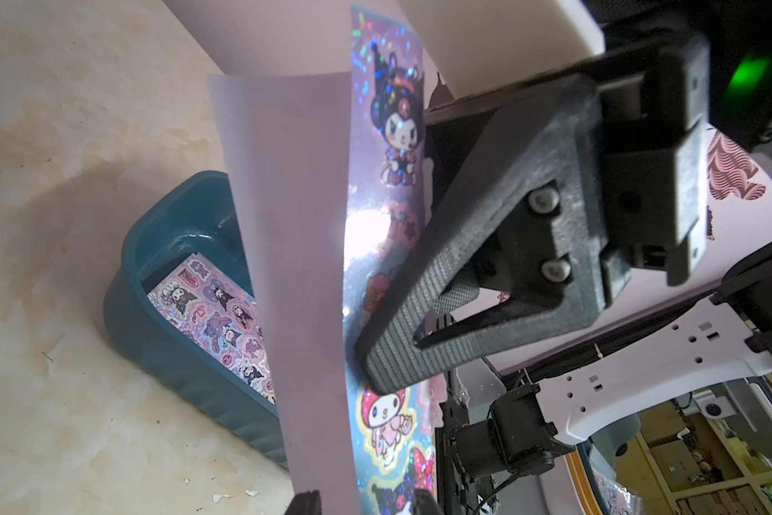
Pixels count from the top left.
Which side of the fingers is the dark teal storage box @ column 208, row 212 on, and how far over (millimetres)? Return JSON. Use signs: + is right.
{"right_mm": -128}
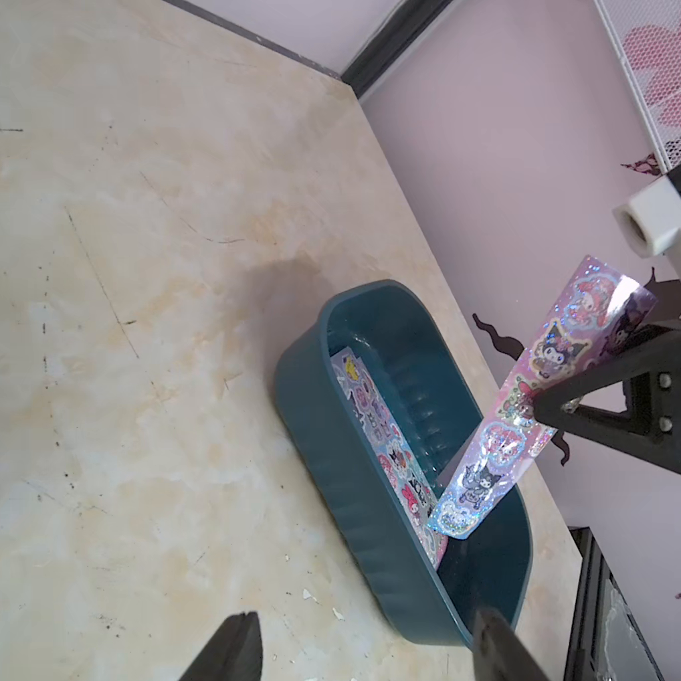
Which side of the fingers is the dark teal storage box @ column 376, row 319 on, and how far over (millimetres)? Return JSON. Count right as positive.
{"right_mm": 17}
